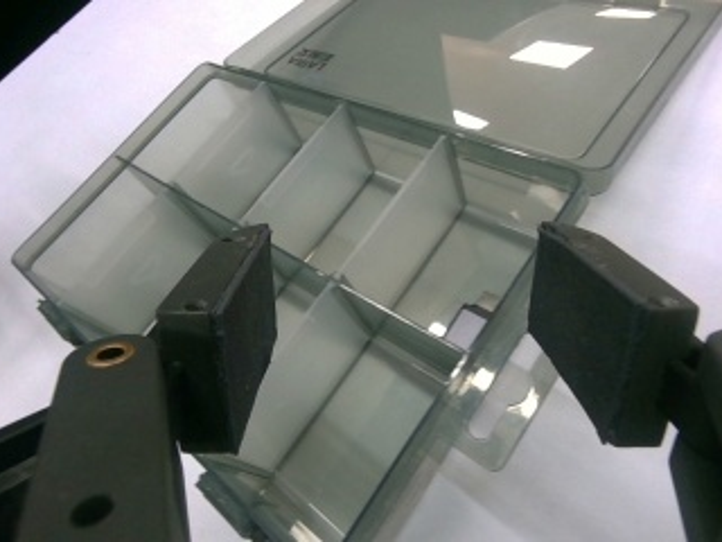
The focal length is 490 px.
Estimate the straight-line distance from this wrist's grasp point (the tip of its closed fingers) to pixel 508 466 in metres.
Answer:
0.07

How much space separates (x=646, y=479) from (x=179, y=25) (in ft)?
1.31

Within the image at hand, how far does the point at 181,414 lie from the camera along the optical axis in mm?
75

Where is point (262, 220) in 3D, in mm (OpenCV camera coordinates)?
(-37, -19, 186)

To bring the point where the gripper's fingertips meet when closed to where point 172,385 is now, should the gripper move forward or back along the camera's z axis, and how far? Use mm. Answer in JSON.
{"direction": "back", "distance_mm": 40}

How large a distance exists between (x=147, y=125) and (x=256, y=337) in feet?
0.62

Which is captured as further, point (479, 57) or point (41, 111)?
point (41, 111)

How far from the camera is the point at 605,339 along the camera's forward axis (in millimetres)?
79

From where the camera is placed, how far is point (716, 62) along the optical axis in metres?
0.20

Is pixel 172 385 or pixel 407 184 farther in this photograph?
pixel 407 184

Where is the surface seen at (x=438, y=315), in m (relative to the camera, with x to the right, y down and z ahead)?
(0.029, 0.016, 0.180)

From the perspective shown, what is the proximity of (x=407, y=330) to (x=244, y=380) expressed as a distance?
0.239ft

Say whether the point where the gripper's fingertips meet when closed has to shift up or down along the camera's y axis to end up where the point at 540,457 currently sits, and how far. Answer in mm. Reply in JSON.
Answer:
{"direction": "down", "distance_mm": 50}

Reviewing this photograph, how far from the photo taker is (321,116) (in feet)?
0.71

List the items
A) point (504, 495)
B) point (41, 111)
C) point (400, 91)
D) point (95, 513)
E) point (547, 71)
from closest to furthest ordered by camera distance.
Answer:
point (95, 513)
point (504, 495)
point (547, 71)
point (400, 91)
point (41, 111)

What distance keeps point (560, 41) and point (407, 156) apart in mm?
95

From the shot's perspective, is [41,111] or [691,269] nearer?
[691,269]

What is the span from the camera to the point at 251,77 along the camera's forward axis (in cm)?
22.9

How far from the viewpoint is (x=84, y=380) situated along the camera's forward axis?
0.216 ft

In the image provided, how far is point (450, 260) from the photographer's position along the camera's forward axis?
18.9cm

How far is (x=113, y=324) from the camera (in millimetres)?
211

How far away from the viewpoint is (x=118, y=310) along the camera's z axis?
0.21m

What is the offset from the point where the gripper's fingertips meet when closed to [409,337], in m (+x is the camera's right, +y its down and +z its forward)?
(0.004, 0.014, 0.039)

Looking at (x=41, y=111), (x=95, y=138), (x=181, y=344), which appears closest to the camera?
(x=181, y=344)

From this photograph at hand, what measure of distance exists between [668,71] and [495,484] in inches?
7.03

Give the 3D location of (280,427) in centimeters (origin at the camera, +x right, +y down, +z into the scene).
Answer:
(-2.6, 5.2, 16.2)

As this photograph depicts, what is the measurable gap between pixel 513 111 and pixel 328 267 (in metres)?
0.11
